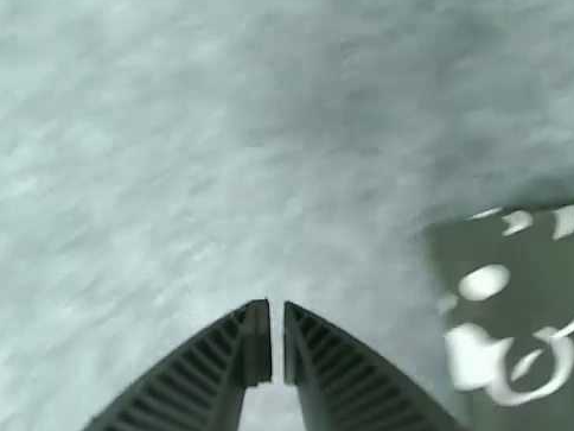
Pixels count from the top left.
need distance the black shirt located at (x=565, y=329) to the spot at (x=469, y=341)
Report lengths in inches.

1.3 inches or so.

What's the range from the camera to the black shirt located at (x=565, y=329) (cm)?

It's about 18.9 centimeters away.

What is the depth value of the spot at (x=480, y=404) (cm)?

Depth: 19.5 centimeters.

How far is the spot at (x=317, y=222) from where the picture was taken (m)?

Its depth is about 0.189 meters.

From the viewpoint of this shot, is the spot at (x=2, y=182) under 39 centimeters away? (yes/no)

Yes

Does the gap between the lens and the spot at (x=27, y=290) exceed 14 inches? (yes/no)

No

